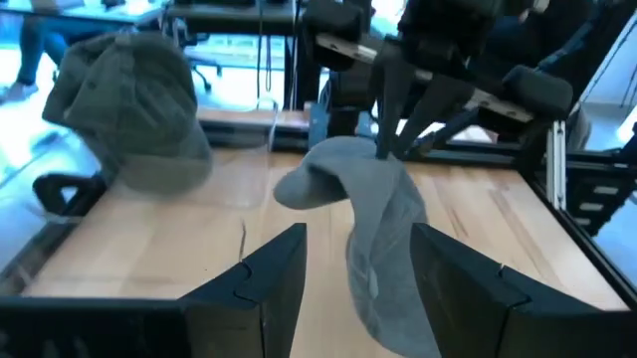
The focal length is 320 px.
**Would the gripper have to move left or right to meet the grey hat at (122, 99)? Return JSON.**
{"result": "left"}

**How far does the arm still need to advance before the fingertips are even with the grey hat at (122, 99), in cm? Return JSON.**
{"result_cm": 27.8}

